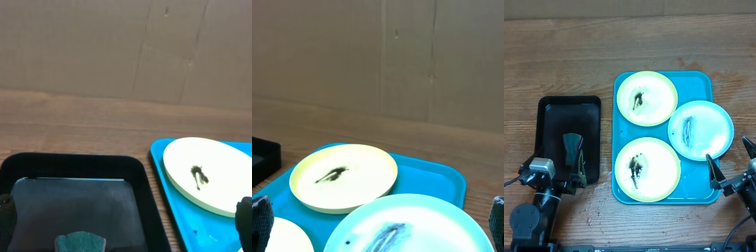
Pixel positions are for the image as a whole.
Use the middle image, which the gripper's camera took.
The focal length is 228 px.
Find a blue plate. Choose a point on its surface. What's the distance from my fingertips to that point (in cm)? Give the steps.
Where the fingertips would meet: at (379, 208), depth ≈ 9.5 cm
Blue plate: at (402, 227), depth ≈ 29.5 cm
Ahead = object depth - fingertip depth = 29.5 - 9.5 = 20.0 cm
Right of the fingertips ≈ 3.0 cm
Down from the fingertips ≈ 9.9 cm
Straight-line distance = √(ahead² + right² + down²) = √(20.0² + 3.0² + 9.9²) = 22.5 cm
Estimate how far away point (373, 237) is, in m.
0.28
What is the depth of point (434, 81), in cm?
59.3
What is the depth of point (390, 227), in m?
0.29
